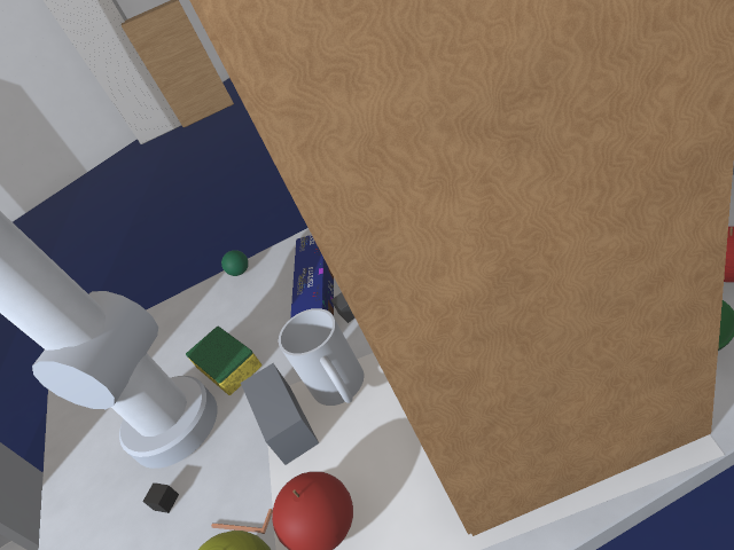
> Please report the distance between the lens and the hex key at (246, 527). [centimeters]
65.2
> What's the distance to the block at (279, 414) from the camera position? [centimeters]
68.4
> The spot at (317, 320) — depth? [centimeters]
72.7
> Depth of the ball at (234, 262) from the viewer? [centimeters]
95.1
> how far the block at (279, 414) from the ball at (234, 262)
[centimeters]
33.2
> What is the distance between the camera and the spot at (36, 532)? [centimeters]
114.6
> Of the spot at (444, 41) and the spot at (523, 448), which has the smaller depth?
spot at (444, 41)
